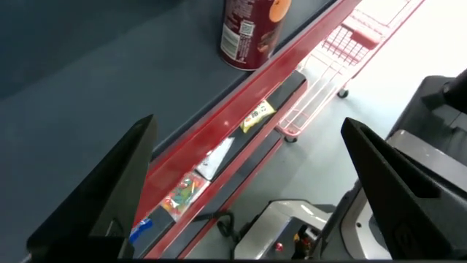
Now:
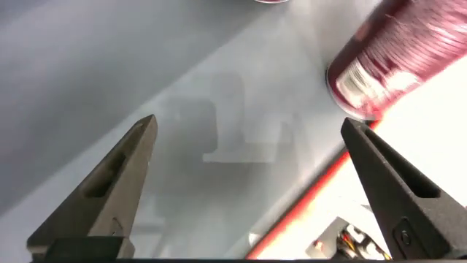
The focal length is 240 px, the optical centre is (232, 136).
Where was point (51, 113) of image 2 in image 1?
[0, 61]
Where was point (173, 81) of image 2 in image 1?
[111, 40]
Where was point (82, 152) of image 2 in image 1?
[27, 87]
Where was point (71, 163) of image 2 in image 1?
[17, 95]
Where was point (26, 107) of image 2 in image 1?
out of view
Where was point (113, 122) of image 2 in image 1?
[58, 67]
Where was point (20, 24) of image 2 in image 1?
out of view
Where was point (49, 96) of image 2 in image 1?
out of view
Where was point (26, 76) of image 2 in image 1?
out of view
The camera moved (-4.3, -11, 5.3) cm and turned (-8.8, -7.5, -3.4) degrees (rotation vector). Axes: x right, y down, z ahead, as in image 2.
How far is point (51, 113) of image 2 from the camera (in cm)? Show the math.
Same point in image 1: (0, 61)
Lens distortion: small
With the camera's turn undone = (0, 61) rotated by (8.8, 7.5, 3.4) degrees = (48, 17)
Parallax in y = 17 - 113 = -96 px
Pixels from centre = 17 - 136 = -119 px
Depth = (focal length * move down - pixels from centre * move ahead) / parallax = (240 * (-11) - (-119) * 5.3) / (-96) = (-2640 - (-630.7)) / (-96) = -2009.3 / (-96) = 20.9 cm
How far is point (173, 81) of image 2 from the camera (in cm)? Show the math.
Same point in image 1: (111, 40)
Lens distortion: small
With the camera's turn undone = (111, 40) rotated by (8.8, 7.5, 3.4) degrees = (148, -5)
Parallax in y = -5 - 81 = -86 px
Pixels from centre = -5 - 136 = -141 px
Depth = (focal length * move down - pixels from centre * move ahead) / parallax = (240 * (-11) - (-141) * 5.3) / (-86) = (-2640 - (-747.3)) / (-86) = -1892.7 / (-86) = 22.0 cm
